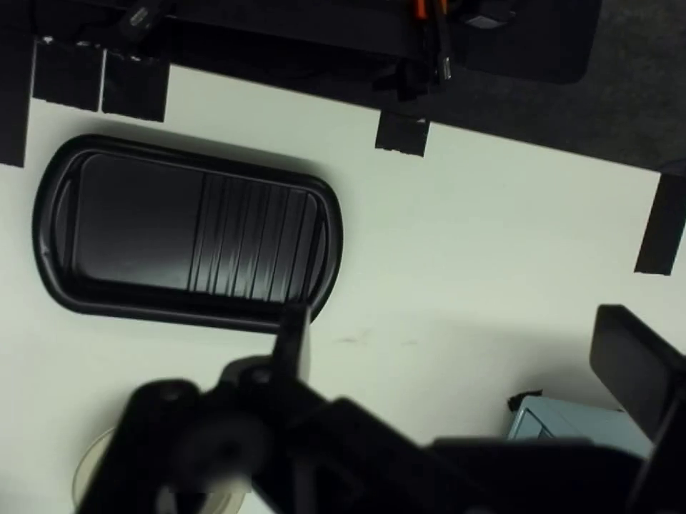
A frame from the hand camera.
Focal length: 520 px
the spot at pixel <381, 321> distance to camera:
54.2 cm
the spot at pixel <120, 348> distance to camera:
49.3 cm
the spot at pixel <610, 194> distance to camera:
56.2 cm
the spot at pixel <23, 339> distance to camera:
47.3 cm
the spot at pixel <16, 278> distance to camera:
45.8 cm
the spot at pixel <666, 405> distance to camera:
11.9 cm
